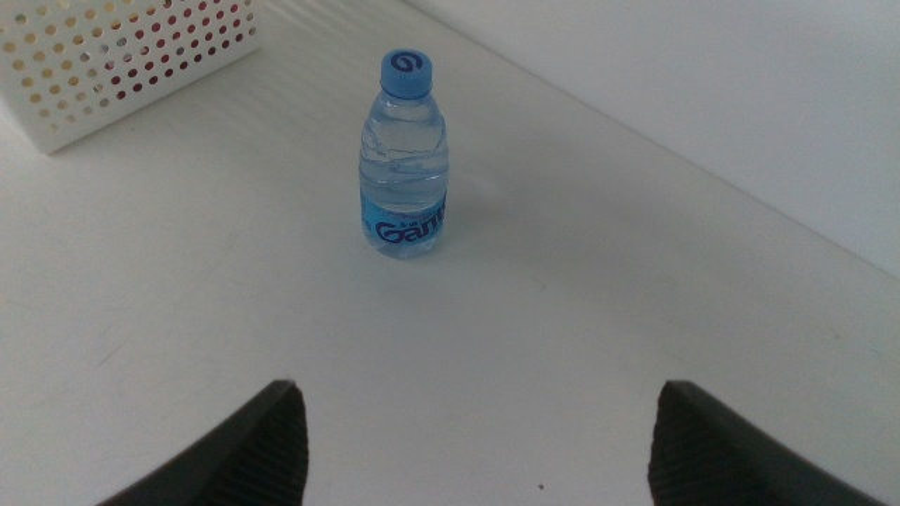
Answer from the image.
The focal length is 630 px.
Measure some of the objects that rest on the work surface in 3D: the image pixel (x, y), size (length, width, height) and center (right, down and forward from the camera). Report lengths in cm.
- blue water bottle: [404, 152], [5.9, 4.2, 17.0], [-3.2, -5.3, 44.7] cm

